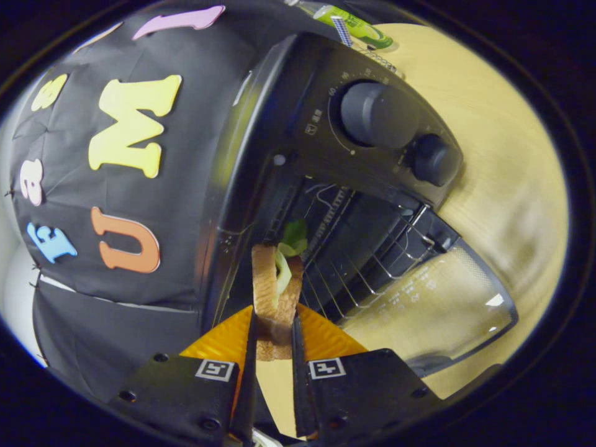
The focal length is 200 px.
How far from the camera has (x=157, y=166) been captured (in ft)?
1.429

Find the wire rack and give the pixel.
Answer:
(368, 255)

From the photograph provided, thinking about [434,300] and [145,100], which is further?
[145,100]

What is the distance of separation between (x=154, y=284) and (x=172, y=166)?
549mm

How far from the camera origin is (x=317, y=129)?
2.96 inches

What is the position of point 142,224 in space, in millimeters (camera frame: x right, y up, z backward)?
(-492, -1, -496)

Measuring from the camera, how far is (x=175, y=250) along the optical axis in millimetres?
572

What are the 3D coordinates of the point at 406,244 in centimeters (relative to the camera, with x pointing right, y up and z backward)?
(11.0, -2.4, -17.8)

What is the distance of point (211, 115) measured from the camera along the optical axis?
16.16 inches

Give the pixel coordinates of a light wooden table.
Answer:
(505, 156)

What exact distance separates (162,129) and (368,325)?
65.7 centimetres

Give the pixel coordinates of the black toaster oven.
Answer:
(306,124)

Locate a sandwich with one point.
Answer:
(274, 282)

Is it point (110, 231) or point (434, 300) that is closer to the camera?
point (434, 300)

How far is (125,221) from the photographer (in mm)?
473

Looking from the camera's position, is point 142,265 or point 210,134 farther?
point 142,265

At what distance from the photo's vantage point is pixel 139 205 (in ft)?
1.535

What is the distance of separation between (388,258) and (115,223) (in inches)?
29.86

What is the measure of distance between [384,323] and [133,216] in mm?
705

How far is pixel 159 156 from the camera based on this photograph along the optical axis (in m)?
0.424

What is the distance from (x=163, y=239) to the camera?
1.781 ft

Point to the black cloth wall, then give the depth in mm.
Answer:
(119, 156), 377 mm

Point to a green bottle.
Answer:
[352,25]
